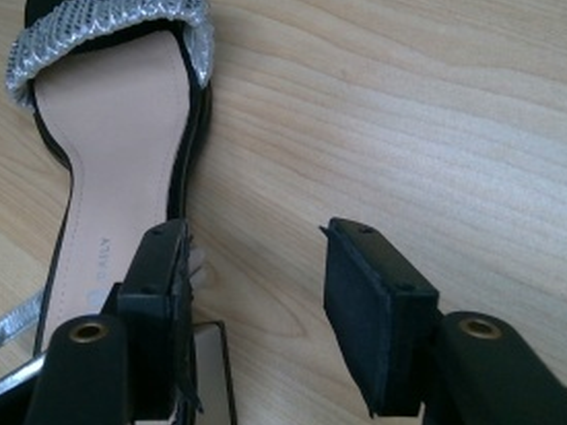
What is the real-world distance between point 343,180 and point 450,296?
0.057m

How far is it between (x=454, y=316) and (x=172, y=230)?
0.189 feet

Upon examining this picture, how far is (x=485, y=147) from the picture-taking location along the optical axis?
17.9 cm

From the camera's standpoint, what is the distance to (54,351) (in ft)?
0.196

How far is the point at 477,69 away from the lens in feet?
0.617

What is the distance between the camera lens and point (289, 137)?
0.192m

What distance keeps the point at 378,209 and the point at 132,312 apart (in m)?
0.125

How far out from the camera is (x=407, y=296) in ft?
0.240

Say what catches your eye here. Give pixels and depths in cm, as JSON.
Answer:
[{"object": "beige insole", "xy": [114, 108], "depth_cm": 19.2}]

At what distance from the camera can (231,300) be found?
0.176 metres

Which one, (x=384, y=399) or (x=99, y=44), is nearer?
(x=384, y=399)

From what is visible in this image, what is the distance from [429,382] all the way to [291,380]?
0.099 meters

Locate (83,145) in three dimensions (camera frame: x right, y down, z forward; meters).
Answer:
(-0.088, -0.030, 0.187)

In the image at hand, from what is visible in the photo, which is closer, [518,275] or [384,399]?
[384,399]

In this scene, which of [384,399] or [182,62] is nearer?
[384,399]

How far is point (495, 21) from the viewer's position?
0.631ft

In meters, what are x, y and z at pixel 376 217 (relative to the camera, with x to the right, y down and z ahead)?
(0.034, 0.002, 0.177)

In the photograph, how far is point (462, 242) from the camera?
0.170 m
